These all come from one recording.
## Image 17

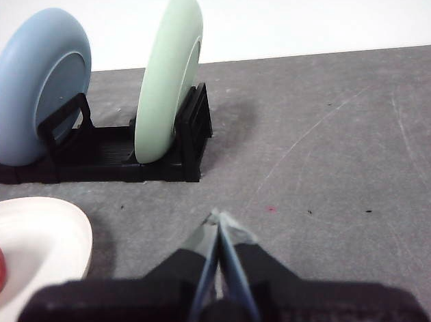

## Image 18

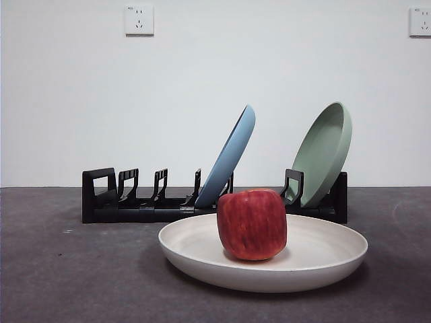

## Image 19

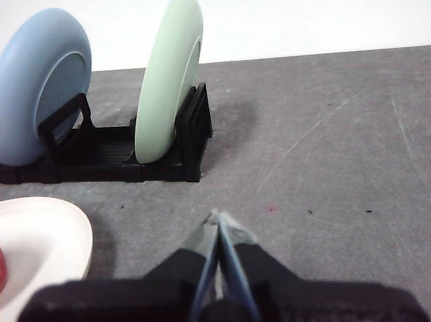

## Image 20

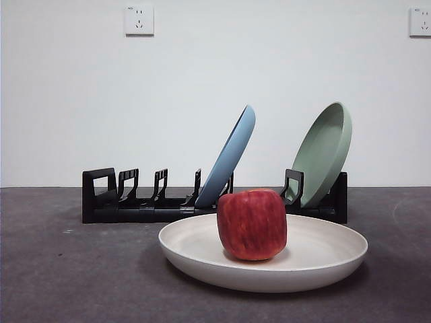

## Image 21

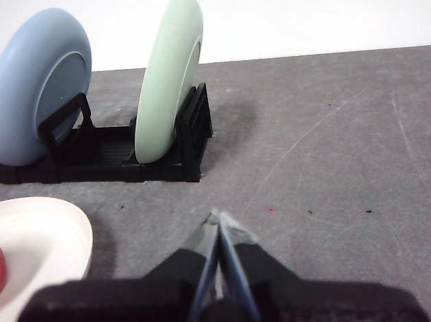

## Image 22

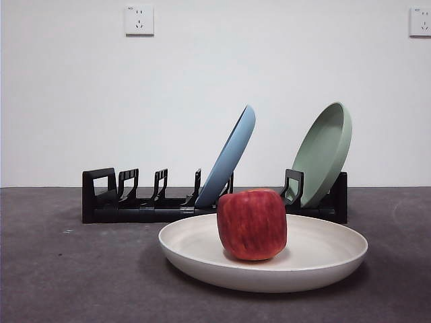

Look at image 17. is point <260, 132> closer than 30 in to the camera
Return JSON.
{"estimate": true}

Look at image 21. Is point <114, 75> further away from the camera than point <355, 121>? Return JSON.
{"estimate": true}

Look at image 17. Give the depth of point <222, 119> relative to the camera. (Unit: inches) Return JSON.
{"estimate_in": 19.2}

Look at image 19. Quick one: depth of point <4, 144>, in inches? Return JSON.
{"estimate_in": 12.8}

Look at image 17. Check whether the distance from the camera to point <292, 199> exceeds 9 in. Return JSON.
{"estimate": true}

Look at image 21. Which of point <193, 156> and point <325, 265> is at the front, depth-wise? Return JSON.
{"estimate": "point <325, 265>"}

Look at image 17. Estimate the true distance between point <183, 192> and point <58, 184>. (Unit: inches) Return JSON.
{"estimate_in": 6.5}

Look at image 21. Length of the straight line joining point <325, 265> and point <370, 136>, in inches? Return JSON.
{"estimate_in": 8.6}

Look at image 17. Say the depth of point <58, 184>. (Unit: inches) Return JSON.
{"estimate_in": 15.2}

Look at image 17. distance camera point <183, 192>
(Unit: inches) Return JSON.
{"estimate_in": 13.6}

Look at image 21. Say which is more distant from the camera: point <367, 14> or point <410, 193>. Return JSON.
{"estimate": "point <367, 14>"}

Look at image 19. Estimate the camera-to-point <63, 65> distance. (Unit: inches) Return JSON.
{"estimate_in": 13.9}

